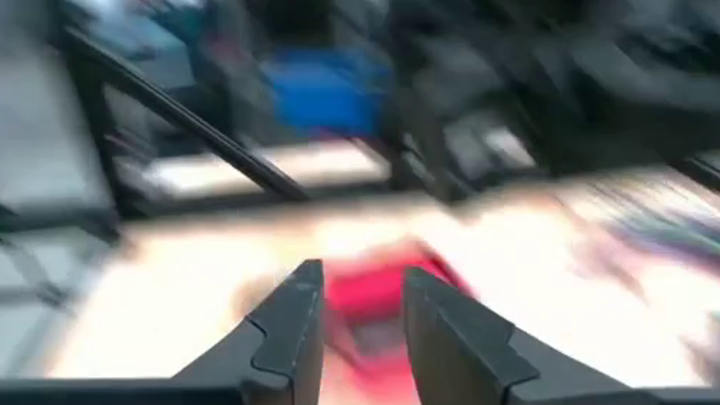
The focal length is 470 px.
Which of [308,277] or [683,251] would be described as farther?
[683,251]

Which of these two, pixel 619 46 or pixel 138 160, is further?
pixel 138 160

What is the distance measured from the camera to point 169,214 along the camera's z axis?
0.587 metres

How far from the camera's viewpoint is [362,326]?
40.4cm

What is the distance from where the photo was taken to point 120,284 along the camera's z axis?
0.479 meters

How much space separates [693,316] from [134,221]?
0.602 metres

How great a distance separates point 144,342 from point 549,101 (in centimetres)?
38.4

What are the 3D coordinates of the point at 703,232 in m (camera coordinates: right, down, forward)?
(0.335, 0.030, 0.483)

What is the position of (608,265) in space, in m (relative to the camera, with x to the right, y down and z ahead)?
(0.238, 0.061, 0.468)

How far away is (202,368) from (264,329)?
0.50 inches

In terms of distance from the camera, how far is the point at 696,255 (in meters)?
0.465

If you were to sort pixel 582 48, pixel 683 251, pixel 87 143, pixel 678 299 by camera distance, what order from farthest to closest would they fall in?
pixel 87 143 → pixel 683 251 → pixel 678 299 → pixel 582 48

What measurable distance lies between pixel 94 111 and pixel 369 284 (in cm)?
36.9

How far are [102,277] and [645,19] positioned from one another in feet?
1.704

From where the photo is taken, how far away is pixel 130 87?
1.658ft

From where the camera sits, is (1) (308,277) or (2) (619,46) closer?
(1) (308,277)

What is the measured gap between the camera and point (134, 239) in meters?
0.555

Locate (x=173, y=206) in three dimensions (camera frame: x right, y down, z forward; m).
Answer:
(-0.243, 0.006, 0.587)

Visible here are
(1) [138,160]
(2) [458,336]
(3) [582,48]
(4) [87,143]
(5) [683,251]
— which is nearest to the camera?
(2) [458,336]

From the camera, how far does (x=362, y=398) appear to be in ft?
1.144

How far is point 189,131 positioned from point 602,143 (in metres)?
0.460

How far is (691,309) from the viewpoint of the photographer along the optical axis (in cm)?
41.4

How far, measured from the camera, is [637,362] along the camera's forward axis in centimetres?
36.8
